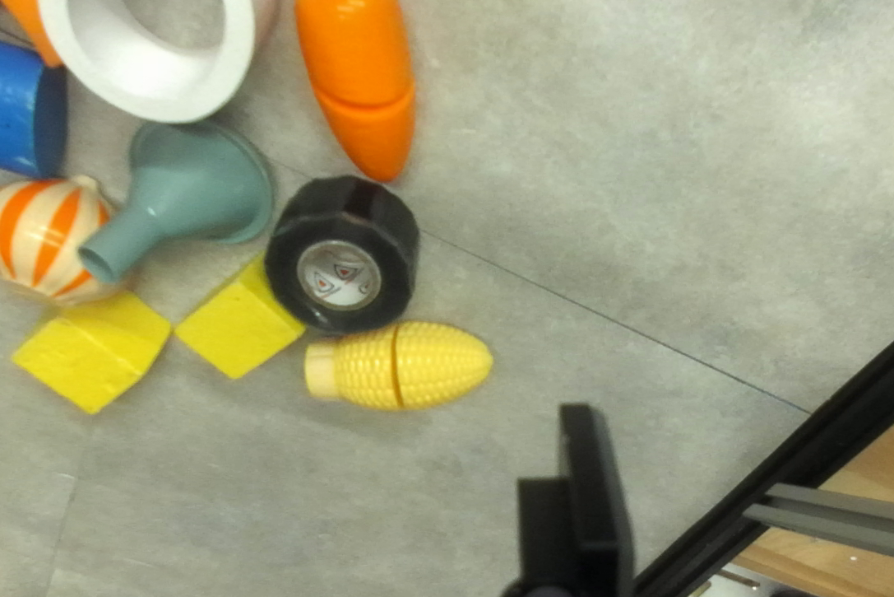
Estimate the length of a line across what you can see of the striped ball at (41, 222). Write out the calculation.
True span ≈ 4.1 cm
Edge pixels: (38, 180), (48, 298)
Span in pixels = √((48 − 38)² + (298 − 180)²) = 118 px
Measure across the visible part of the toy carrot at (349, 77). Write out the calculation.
True span ≈ 3.3 cm
Edge pixels: (312, 86), (411, 64)
Span in pixels = √((411 − 312)² + (86 − 64)²) = 101 px
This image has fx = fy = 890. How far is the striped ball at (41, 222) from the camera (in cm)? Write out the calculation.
Depth = focal length × true span / span in pixels = 890 × 4.1 / 118 = 30.9 cm
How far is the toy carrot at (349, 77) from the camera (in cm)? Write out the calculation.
Depth = focal length × true span / span in pixels = 890 × 3.3 / 101 = 29.1 cm
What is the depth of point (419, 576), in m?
0.513
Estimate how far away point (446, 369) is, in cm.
36.5
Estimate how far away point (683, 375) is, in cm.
40.4
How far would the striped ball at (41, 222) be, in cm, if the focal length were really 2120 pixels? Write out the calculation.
Depth = focal length × true span / span in pixels = 2120 × 4.1 / 118 = 73.7 cm
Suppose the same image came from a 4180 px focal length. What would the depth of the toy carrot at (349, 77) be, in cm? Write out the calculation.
Depth = focal length × true span / span in pixels = 4180 × 3.3 / 101 = 136.6 cm
